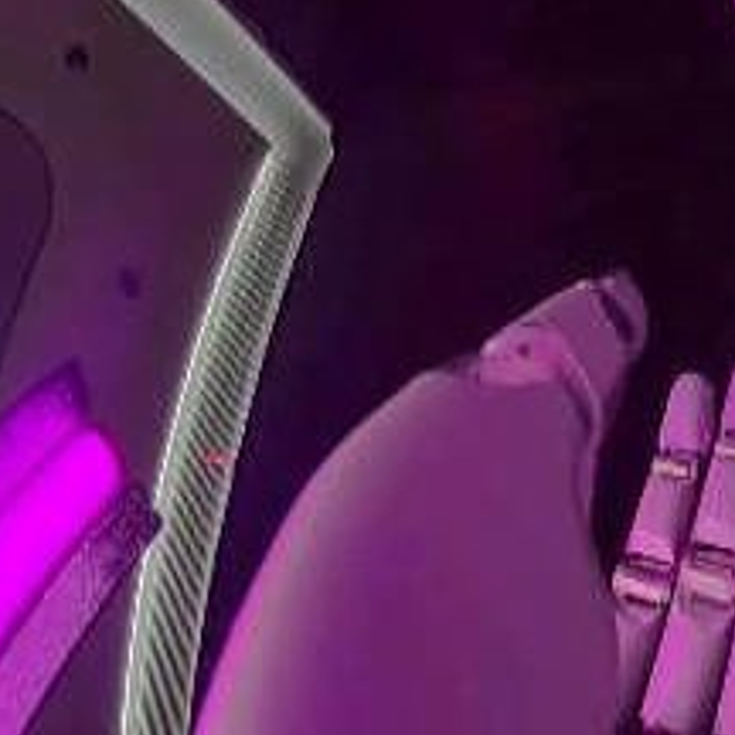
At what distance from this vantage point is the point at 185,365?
157.9 cm

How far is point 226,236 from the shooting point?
5.587ft

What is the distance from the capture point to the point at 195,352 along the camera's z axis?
1.604m

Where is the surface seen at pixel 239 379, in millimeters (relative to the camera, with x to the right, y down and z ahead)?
(-455, 24, 1676)

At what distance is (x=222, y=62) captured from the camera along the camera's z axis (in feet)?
5.699

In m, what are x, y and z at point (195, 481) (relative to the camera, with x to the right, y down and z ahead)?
(-0.596, 0.282, 1.559)

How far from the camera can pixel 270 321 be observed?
175.4 cm

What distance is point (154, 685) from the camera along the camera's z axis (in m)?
1.374

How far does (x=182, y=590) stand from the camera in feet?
4.856

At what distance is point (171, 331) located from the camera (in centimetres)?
156.6

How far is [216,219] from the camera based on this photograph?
1.685 metres

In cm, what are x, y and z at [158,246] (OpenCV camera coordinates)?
(-72.4, -33.5, 156.3)
